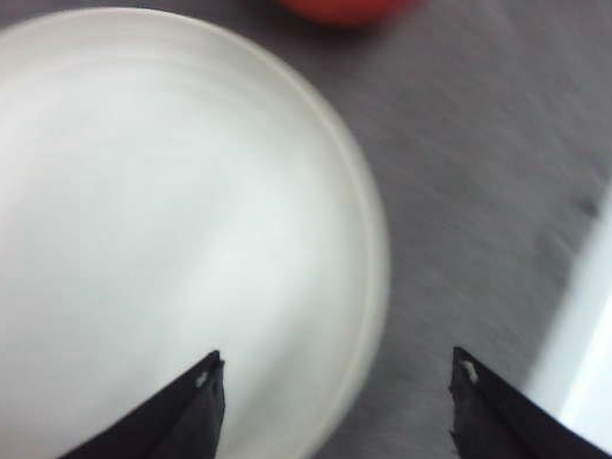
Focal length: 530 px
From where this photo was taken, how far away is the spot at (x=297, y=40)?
Roughly 245 mm.

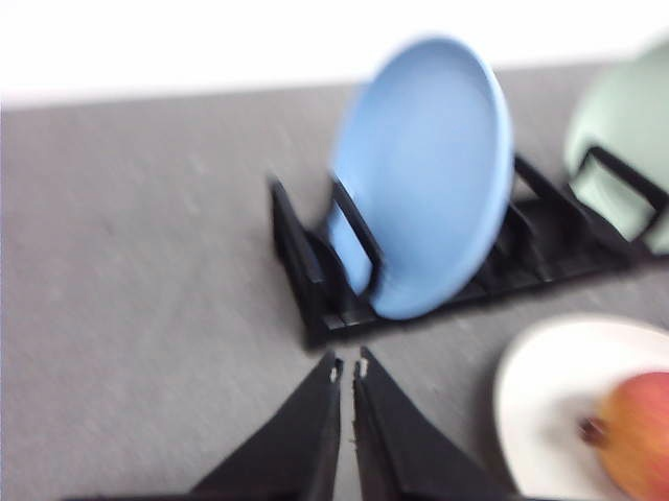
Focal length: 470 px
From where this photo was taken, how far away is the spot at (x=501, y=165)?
Roughly 276 mm.

